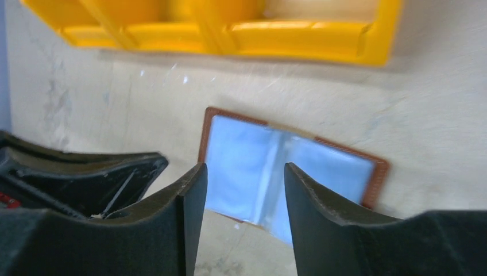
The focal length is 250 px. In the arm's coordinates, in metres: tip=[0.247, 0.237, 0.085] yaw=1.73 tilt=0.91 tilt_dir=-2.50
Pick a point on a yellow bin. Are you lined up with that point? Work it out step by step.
Yellow bin: pixel (339, 31)
Where the gripper would land, going straight down: (290, 151)
Gap right in the picture ≈ 0.044 m
Gap up in the picture ≈ 0.080 m
Picture right, in the arm's axes = (cos(yaw), sin(yaw)) = (cos(1.73), sin(1.73)) = (-0.159, 0.987)
Picture up, in the arm's axes = (-sin(yaw), cos(yaw)) = (-0.987, -0.159)
Move = gap right × picture right + gap up × picture up = 0.044 × (-0.159, 0.987) + 0.080 × (-0.987, -0.159) = (-0.086, 0.031) m
Target = tip + move = (0.247, 0.237) + (-0.086, 0.031) = (0.161, 0.268) m
Length of the move = √((-0.086)² + 0.031²) = 0.091 m
Lined up (within 0.02 m)? 0.091 ≥ 0.02, so no
